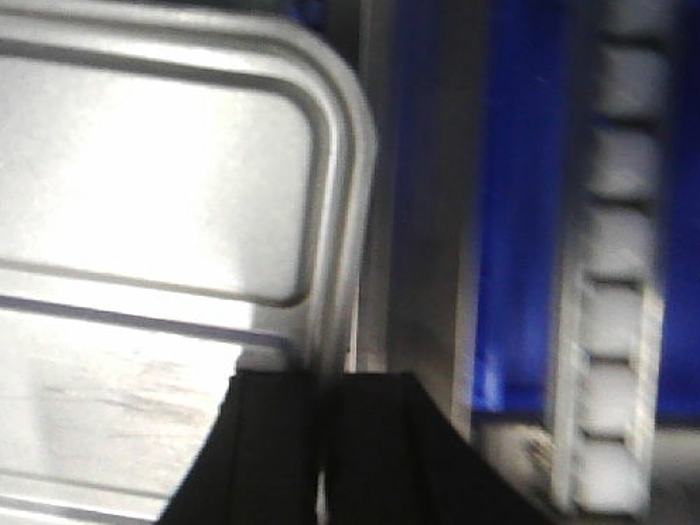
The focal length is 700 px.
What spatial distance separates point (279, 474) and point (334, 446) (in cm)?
1.1

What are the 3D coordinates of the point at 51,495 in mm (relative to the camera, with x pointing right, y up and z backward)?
(-58, -45, -135)

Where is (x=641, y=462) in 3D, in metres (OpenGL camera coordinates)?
(0.130, -0.089, -0.327)

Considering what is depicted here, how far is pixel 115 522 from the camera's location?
13.6 centimetres

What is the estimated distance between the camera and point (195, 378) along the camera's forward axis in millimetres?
125

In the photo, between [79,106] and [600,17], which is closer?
[79,106]

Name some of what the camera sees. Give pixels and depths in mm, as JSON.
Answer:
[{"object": "roller track", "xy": [611, 272], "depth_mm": 321}]

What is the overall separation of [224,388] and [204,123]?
47mm

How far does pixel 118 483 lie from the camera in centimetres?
13.3

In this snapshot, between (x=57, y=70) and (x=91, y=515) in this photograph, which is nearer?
(x=57, y=70)

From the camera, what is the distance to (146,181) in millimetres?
115

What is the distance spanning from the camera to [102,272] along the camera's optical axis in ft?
0.394

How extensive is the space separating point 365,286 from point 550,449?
110mm

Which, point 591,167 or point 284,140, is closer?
point 284,140

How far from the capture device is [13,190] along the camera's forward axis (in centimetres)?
11.6

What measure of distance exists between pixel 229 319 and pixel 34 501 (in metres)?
0.057

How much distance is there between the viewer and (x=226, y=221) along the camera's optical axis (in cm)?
11.7

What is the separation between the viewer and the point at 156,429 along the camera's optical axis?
5.09 inches
